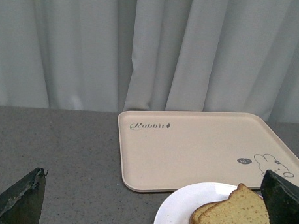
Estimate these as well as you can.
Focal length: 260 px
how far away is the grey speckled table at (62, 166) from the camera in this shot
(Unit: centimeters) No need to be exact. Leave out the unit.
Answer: 49
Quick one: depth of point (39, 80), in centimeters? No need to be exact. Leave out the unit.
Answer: 63
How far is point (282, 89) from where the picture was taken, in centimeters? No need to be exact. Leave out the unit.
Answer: 71
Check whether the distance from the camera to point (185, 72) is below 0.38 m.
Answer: no
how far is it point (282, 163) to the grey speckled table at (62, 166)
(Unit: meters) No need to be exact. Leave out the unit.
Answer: 0.46
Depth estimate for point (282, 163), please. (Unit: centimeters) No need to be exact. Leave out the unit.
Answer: 58
